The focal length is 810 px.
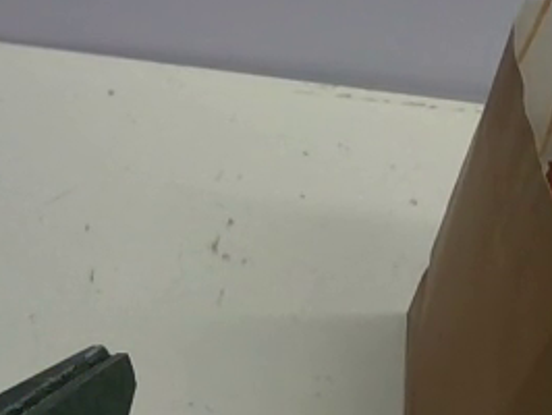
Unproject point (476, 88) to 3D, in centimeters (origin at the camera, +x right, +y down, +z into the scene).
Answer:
(20.8, -12.4, 83.2)

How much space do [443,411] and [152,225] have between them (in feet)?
0.971

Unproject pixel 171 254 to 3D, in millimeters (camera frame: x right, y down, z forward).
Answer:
(-76, 36, 621)

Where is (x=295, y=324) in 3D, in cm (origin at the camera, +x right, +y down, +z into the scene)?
(1.5, 8.5, 58.5)

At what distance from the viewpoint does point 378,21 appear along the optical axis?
2.545 feet

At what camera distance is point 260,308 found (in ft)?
1.947

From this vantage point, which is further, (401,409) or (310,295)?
(310,295)

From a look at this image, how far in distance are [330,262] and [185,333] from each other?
13.1 centimetres

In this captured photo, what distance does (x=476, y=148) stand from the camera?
1.419 ft

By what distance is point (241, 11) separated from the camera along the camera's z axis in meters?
0.766

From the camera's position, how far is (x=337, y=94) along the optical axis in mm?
800

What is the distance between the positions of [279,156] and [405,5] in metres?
0.192

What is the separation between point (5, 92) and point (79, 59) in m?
0.079

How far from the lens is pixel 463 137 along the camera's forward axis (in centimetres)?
78.0

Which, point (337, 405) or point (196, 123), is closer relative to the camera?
point (337, 405)

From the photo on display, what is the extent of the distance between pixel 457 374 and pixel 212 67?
0.475 metres

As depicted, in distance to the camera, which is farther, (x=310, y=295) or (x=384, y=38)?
(x=384, y=38)

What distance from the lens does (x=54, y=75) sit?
2.478 feet

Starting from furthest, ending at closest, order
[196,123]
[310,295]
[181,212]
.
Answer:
[196,123]
[181,212]
[310,295]

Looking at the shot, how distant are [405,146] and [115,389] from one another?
2.074 ft

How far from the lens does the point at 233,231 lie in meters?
0.646

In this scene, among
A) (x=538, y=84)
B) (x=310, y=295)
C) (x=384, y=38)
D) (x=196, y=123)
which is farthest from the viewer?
(x=384, y=38)

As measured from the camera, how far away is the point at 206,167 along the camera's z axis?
2.283 feet
